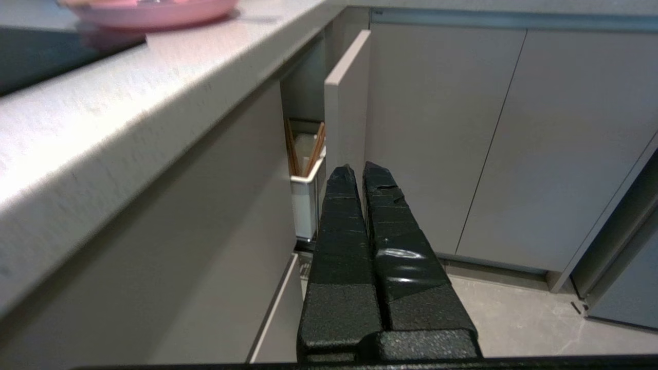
| pixel [291, 25] z-depth (m) | 0.39 |
| pixel [478, 280] to pixel [541, 145] depth separation (m) | 0.27 |
| more distant: pixel [244, 188] or pixel [508, 268] | pixel [508, 268] |
| pixel [552, 289] camera range (m) | 1.02 |
| range pixel [478, 280] to pixel [541, 145] (m) | 0.48 |
| pixel [291, 25] distance from pixel [244, 188] (m) | 0.20 |
| est. distance pixel [552, 289] to pixel [508, 268] (m) | 0.13 |
